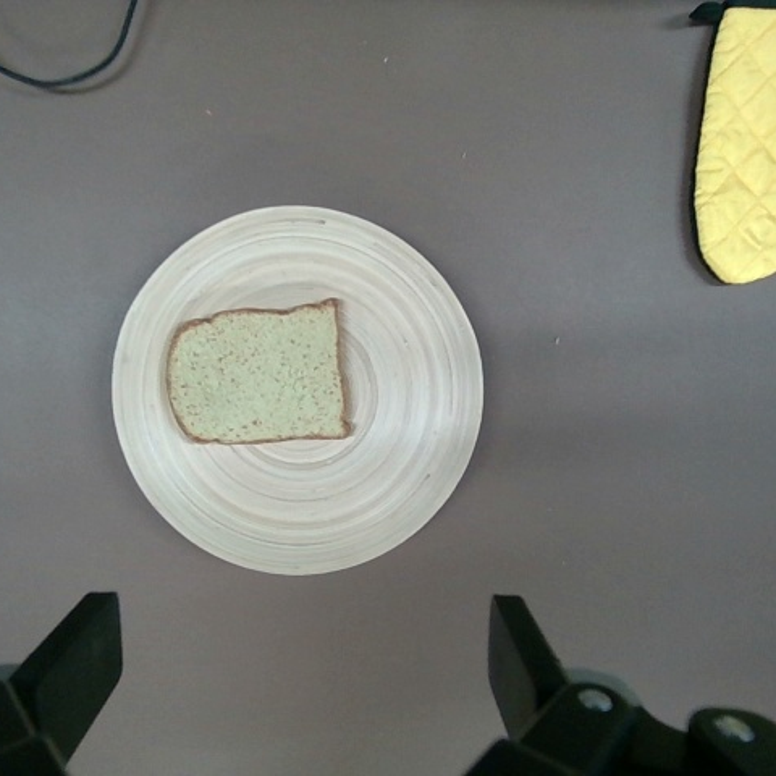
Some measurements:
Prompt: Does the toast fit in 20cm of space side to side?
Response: yes

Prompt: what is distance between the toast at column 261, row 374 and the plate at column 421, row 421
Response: about 14.0cm

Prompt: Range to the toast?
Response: about 51.2cm

